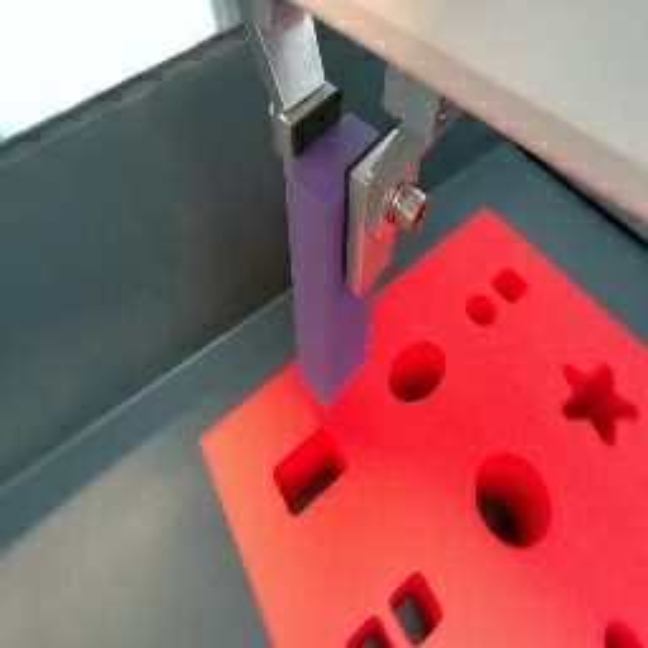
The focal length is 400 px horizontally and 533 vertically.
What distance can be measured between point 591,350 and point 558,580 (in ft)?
0.33

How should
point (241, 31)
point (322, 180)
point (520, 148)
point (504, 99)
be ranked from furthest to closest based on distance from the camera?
point (520, 148), point (241, 31), point (322, 180), point (504, 99)

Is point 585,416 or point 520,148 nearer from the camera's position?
point 585,416

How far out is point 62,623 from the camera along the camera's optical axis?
0.776 ft

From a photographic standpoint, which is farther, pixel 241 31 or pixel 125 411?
pixel 125 411

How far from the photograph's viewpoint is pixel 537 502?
19.9cm

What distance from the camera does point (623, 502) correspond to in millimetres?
185

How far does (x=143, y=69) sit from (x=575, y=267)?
331 millimetres

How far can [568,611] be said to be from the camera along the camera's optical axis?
168mm

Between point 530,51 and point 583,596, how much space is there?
182mm

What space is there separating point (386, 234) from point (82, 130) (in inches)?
7.86

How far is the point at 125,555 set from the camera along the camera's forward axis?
9.87 inches

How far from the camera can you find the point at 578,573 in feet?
0.57

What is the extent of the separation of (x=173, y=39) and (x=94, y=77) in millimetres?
51

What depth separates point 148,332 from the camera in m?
0.29

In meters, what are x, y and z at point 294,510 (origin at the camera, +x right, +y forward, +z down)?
(-0.013, 0.241, 0.086)

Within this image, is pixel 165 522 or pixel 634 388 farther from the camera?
pixel 165 522

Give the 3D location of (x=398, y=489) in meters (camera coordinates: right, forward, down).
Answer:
(0.042, 0.200, 0.063)

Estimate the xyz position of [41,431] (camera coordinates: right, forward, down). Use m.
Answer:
(-0.197, 0.281, 0.058)

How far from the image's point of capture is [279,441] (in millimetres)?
220

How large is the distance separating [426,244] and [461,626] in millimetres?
229

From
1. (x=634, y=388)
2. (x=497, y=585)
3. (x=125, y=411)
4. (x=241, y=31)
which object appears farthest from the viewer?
(x=125, y=411)

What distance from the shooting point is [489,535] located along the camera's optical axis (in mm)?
185
